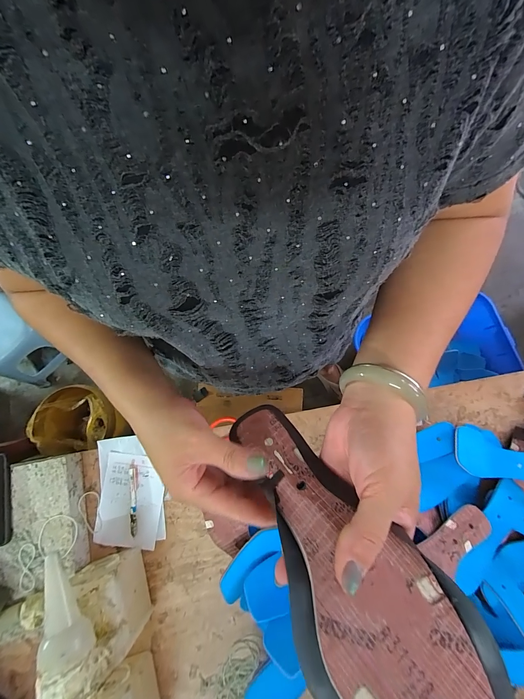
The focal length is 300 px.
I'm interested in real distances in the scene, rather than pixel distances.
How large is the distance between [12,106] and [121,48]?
5.5 centimetres

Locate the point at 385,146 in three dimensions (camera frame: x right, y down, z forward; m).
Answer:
(0.059, -0.097, 0.141)

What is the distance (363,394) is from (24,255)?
243 millimetres

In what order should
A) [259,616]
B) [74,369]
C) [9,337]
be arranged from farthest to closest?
[74,369] → [9,337] → [259,616]

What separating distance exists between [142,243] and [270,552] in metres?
0.583

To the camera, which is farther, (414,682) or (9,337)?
(9,337)

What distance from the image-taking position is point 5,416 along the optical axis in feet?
4.398

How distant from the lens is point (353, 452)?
0.688ft

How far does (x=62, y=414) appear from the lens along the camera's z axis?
1150mm

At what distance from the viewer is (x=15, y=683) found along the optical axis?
1.848 ft

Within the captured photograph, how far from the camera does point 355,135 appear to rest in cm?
13.7

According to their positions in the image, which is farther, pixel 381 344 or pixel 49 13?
pixel 381 344

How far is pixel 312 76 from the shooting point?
4.90 inches

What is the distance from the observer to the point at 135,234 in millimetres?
161

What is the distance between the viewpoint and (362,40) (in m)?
0.116

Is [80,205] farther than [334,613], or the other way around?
[334,613]

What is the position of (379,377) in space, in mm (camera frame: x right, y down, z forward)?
(93, 22, 234)

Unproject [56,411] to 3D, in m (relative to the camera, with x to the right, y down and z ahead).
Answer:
(-0.790, 0.238, 1.135)

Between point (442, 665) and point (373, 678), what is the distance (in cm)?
4.0

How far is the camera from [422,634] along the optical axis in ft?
0.560

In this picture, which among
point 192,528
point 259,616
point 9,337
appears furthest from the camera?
point 9,337

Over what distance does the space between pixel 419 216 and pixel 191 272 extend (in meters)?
0.136

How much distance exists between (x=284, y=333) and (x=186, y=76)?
0.178 meters
